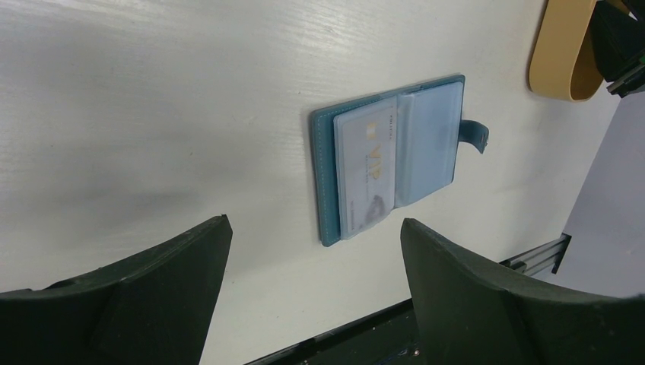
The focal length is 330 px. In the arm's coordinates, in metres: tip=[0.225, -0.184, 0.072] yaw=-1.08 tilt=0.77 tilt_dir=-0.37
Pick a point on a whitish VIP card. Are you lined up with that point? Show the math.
Whitish VIP card: pixel (366, 125)
Going straight down, the gripper lands at: (254, 176)
Gap right in the image ≈ 0.080 m
Gap up in the image ≈ 0.022 m
Image right, in the arm's axes = (cos(yaw), sin(yaw)) = (cos(-1.08), sin(-1.08)) = (0.471, -0.882)
Image up, in the arm's axes = (-sin(yaw), cos(yaw)) = (0.882, 0.471)
Move = gap right × image right + gap up × image up = 0.080 × (0.471, -0.882) + 0.022 × (0.882, 0.471) = (0.057, -0.060) m
Goal = tip + move = (0.225, -0.184) + (0.057, -0.060) = (0.282, -0.244) m
Distance to move = √(0.057² + (-0.060)²) = 0.083 m
Lined up (within 0.02 m)? 0.083 ≥ 0.02, so no
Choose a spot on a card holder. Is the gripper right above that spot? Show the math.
Card holder: pixel (422, 106)
Going straight down, the gripper lands at: (254, 176)
Gap right in the image ≈ 0.139 m
Gap up in the image ≈ 0.028 m
Image right, in the arm's axes = (cos(yaw), sin(yaw)) = (cos(-1.08), sin(-1.08)) = (0.471, -0.882)
Image up, in the arm's axes = (-sin(yaw), cos(yaw)) = (0.882, 0.471)
Move = gap right × image right + gap up × image up = 0.139 × (0.471, -0.882) + 0.028 × (0.882, 0.471) = (0.090, -0.109) m
Goal = tip + move = (0.225, -0.184) + (0.090, -0.109) = (0.315, -0.293) m
Distance to move = √(0.090² + (-0.109)²) = 0.141 m
Lined up (within 0.02 m)? 0.141 ≥ 0.02, so no
